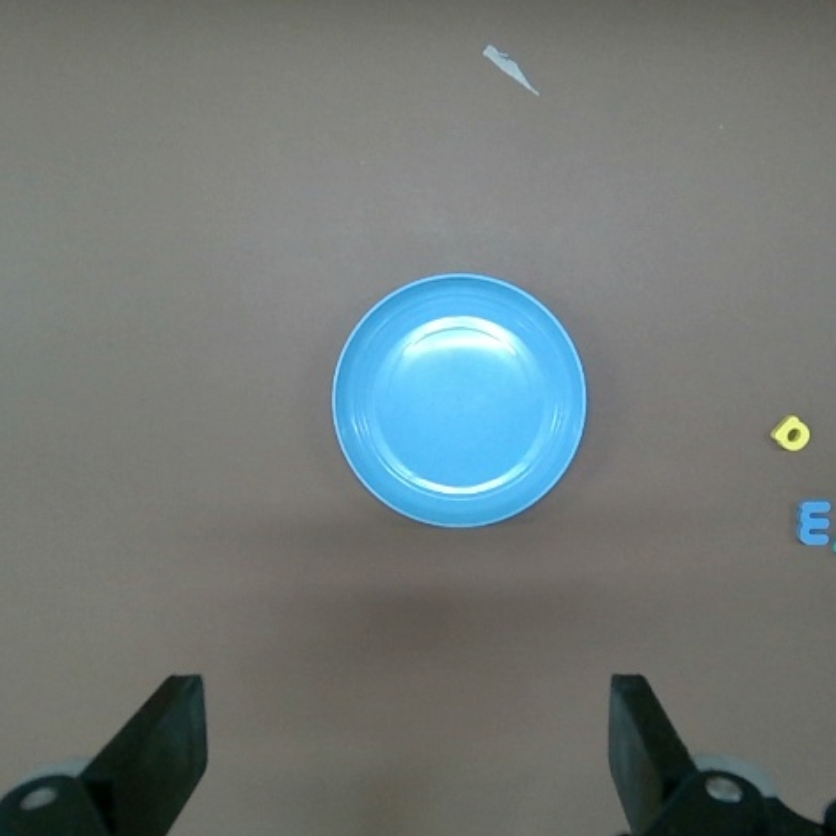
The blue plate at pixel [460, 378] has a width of 197 millimetres.
